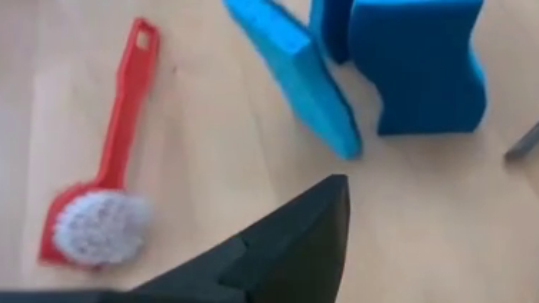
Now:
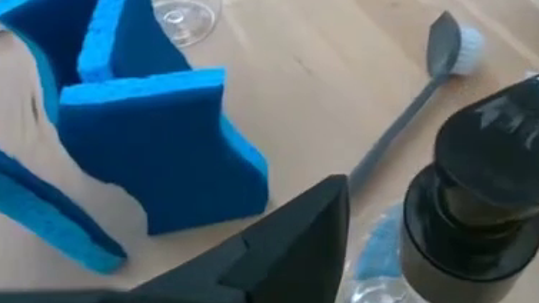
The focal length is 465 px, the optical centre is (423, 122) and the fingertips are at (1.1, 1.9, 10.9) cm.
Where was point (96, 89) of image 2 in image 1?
out of view
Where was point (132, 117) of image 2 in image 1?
[404, 21]
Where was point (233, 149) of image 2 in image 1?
[472, 65]
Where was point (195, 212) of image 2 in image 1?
[422, 120]
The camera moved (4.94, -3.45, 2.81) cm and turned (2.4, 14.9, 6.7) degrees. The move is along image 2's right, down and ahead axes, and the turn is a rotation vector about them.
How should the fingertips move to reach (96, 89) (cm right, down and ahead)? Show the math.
In image 1: out of view, so can't triangulate
Depth by eye ≈ 18.9 cm
Right of the camera ≈ -13.5 cm
Down from the camera ≈ -1.4 cm
Offset = (right, down, depth) − fingertips = (-13.5, -1.4, 18.9) − (1.1, 1.9, 10.9) = (-14.6, -3.3, 8.0) cm
Would closing now pinch that exact spot? no
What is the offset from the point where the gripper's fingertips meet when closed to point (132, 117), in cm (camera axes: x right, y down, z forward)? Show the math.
In image 1: (404, 21)
Lens distortion: small
With the camera's turn undone = (404, 21) rotated by (-2.4, -14.9, -6.7) degrees = (268, 47)
Parallax in x = 268 − 132 = 136 px
Pixels from centre = 268 − 423 = -155 px
Depth = (focal length × move right − pixels from centre × move ahead) / parallax = (465 × 4.94 − (-155) × 2.81) / 136 = (2297.1 − (-435.55)) / 136 = 2732.65 / 136 = 20.1 cm
Right of the camera = (x − centre x) × depth / focal length = (132 − 423) × 20.1 / 465 = -12.6 cm
Down from the camera = (y − centre y) × depth / focal length = (117 − 122) × 20.1 / 465 = -0.2 cm
Offset = (right, down, depth) − fingertips = (-12.6, -0.2, 20.1) − (1.1, 1.9, 10.9) = (-13.7, -2.1, 9.2) cm
Would closing now pinch that exact spot? no
